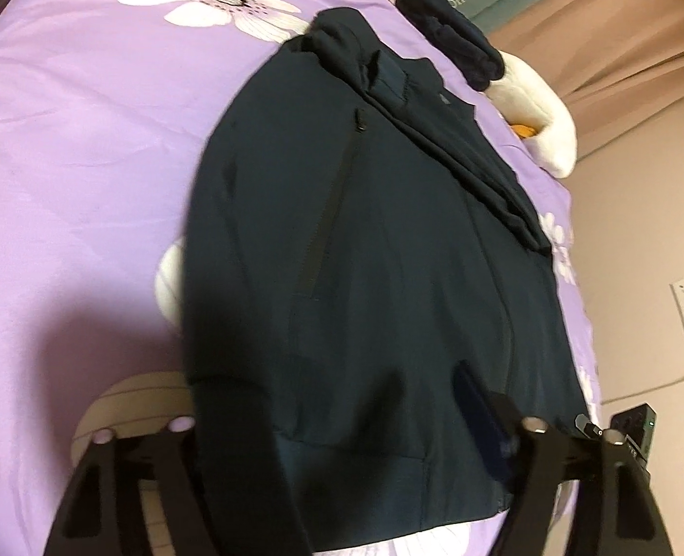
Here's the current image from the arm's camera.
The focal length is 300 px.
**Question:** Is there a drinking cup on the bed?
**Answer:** No, there is no drinking cup on the bed.

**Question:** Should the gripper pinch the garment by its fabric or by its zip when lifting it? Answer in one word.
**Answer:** Fabric

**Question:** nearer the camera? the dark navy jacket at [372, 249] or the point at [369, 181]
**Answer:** dark navy jacket at [372, 249]

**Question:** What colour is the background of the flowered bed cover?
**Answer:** The background of the bed cover is light purple.

